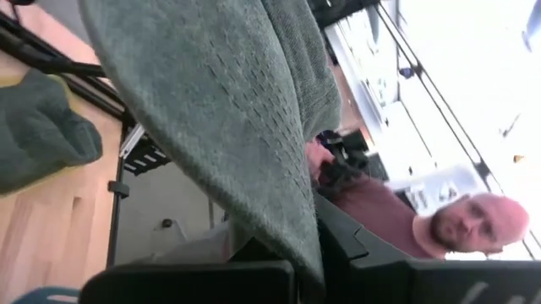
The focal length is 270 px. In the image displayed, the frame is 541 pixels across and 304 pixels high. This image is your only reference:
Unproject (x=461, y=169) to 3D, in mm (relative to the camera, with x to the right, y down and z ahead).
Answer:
(1795, 136, 2572)

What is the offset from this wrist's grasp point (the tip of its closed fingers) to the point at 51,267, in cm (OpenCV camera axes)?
(-39.6, 17.8, 36.4)

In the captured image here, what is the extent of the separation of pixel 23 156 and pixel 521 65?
291.1 centimetres

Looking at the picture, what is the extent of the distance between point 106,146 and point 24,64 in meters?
0.224

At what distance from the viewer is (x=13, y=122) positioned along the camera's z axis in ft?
1.410

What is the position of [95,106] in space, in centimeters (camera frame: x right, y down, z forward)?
(-44.7, -12.1, 68.3)

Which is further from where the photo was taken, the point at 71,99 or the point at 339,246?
the point at 71,99

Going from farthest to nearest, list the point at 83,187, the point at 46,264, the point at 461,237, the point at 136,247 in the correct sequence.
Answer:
1. the point at 136,247
2. the point at 461,237
3. the point at 83,187
4. the point at 46,264

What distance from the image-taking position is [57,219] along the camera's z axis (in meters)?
0.509

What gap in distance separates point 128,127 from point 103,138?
96 millimetres

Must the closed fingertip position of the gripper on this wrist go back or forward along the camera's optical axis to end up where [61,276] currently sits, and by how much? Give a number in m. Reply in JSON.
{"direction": "forward", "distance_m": 0.372}

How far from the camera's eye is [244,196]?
68mm

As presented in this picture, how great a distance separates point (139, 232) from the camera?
1746mm

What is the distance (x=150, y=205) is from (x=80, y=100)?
1408 millimetres

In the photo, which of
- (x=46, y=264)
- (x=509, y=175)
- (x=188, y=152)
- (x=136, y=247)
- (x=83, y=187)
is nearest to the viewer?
(x=188, y=152)

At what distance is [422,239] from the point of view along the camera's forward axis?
789 mm

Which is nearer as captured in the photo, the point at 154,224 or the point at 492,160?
the point at 154,224

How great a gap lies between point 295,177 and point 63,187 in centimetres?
63.1

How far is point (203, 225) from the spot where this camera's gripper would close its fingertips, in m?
2.449

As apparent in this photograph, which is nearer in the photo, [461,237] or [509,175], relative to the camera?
[461,237]

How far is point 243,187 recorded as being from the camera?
0.226 ft

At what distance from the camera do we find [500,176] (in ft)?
7.364

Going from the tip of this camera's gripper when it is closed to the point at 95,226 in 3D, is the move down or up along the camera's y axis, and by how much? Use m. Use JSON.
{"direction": "down", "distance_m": 0.134}

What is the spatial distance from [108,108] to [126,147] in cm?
11.2

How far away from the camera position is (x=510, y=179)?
7.243ft

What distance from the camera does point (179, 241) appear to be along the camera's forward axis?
2.039 m

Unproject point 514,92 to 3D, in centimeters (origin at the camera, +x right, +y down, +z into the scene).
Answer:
(198.2, -51.3, 222.0)
